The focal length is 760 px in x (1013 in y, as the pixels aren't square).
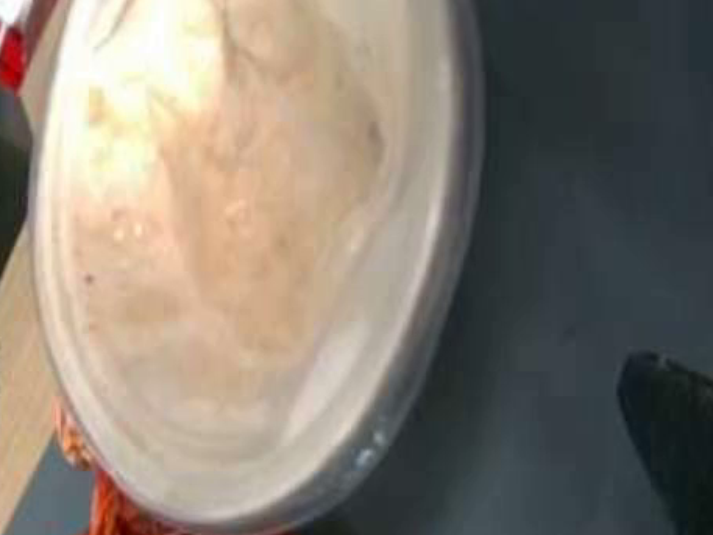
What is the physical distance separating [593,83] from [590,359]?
55 mm

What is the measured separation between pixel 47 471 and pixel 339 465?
26.6 cm

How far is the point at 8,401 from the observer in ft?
1.348

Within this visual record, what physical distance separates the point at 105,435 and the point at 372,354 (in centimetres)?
9.1

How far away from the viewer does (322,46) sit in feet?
0.789

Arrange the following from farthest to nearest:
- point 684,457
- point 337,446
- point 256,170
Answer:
point 256,170 → point 337,446 → point 684,457

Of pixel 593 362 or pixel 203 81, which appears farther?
pixel 203 81

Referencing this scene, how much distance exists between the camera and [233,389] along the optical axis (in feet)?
0.645

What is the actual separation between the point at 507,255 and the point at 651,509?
0.062m

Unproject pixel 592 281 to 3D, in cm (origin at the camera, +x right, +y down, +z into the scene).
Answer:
(5.6, 0.3, 19.3)

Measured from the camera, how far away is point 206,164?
0.887ft

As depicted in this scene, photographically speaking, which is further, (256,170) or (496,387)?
(256,170)

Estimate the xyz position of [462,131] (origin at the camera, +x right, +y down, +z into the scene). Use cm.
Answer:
(1.9, -1.9, 15.0)

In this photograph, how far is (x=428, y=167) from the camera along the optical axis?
15.1 cm

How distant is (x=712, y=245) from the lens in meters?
0.177

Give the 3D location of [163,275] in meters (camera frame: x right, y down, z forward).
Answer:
(-0.065, 0.002, 0.250)

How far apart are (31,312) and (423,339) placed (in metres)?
0.341

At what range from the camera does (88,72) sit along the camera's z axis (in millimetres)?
287

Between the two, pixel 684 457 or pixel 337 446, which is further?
pixel 337 446

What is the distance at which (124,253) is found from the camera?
0.255m

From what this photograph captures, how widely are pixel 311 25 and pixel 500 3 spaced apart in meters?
0.057

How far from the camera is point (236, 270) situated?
0.242 m

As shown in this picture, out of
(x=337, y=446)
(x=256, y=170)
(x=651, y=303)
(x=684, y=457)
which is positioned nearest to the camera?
(x=684, y=457)
